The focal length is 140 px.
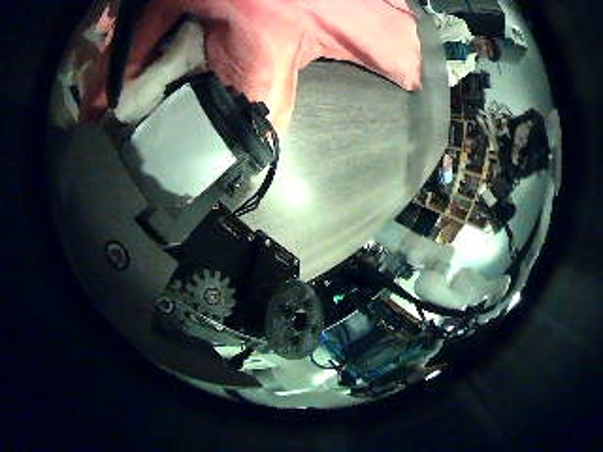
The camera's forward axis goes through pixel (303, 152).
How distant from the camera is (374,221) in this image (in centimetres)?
26.8

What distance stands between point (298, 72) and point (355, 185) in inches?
6.93

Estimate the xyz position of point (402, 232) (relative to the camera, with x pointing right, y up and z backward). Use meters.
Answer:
(0.310, -0.252, -0.351)

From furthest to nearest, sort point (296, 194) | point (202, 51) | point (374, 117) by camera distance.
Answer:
point (374, 117) > point (296, 194) > point (202, 51)

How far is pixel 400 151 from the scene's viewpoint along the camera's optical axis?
26.2 cm

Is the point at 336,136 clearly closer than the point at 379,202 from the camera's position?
Yes

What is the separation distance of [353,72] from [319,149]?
116 millimetres

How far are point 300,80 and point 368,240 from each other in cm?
34.9

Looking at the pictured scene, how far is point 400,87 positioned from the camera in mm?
229

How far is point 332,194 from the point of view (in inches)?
7.57

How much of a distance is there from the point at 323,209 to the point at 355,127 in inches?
4.86

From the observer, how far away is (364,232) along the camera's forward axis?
0.857 ft

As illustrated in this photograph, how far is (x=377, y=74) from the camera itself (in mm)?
195

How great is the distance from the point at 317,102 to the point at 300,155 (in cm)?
6.3

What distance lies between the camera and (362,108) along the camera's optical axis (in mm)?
189

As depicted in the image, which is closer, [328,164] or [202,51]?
[202,51]

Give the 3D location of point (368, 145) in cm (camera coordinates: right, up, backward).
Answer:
(9.9, 1.0, -20.8)

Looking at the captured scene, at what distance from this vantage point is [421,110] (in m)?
0.289

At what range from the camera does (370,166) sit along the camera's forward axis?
220mm

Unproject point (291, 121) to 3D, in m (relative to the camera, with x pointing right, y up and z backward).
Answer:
(-0.013, 0.032, -0.146)

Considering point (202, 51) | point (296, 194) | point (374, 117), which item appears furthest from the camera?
point (374, 117)

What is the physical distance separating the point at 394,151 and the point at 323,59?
0.705 ft
